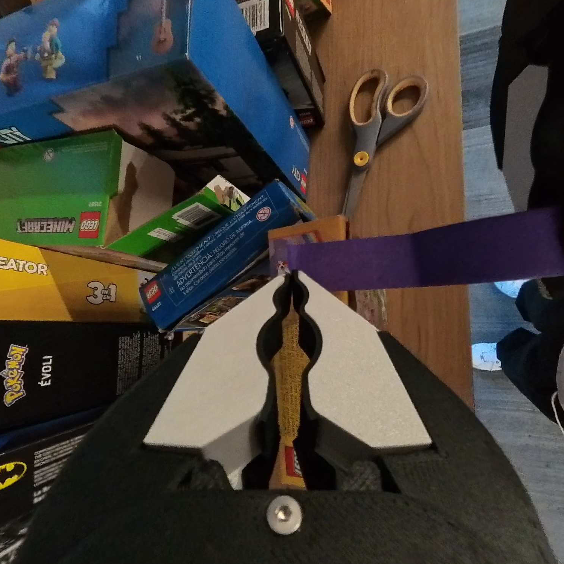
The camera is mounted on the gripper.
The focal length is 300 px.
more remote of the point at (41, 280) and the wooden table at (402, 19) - the wooden table at (402, 19)
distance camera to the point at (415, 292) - 318 millimeters
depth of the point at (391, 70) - 364 millimeters
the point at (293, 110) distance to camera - 331 millimeters
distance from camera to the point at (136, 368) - 313 millimeters
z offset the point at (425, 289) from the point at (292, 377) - 156 millimeters
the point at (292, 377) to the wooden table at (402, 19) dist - 428 millimeters
